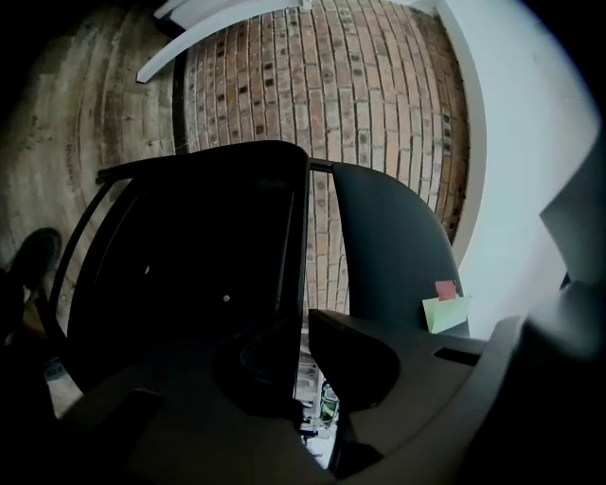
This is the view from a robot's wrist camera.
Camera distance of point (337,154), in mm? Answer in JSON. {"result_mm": 474}
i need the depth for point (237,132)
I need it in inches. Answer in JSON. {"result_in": 18.5}
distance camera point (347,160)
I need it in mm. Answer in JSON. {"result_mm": 478}
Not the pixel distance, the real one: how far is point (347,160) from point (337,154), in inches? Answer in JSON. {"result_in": 1.6}
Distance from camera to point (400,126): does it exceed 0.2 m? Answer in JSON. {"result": true}
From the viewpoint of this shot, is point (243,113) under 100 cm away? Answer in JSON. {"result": true}
